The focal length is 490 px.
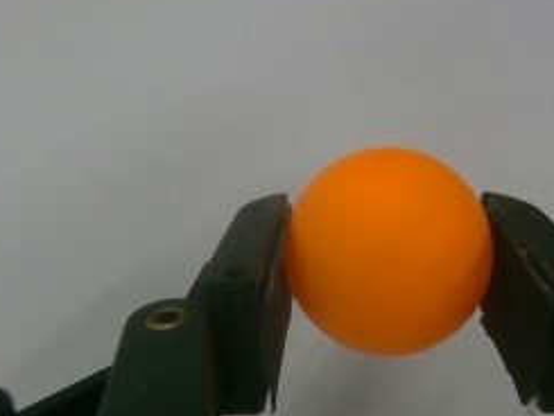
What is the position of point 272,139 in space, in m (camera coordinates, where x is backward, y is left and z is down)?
(-0.201, 0.001, -0.028)

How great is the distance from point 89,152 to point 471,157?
0.497 ft

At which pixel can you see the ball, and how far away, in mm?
(390,249), 67 mm

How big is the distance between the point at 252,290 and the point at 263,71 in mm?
173

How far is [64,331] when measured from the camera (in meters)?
0.152

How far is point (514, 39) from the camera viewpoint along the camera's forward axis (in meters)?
0.250

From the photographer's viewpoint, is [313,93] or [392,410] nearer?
[392,410]

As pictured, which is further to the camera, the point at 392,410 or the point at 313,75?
the point at 313,75

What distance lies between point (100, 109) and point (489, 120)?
167mm

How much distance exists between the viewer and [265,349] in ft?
0.250

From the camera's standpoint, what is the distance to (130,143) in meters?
0.198

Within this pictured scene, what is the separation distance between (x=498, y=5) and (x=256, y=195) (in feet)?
0.645

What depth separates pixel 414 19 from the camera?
0.846ft

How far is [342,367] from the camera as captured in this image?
145 millimetres

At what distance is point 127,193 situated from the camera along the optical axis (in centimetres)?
18.3

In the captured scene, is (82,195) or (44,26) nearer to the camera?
(82,195)

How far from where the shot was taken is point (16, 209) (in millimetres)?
178

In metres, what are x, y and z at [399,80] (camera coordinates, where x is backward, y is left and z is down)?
(-0.226, -0.058, -0.060)
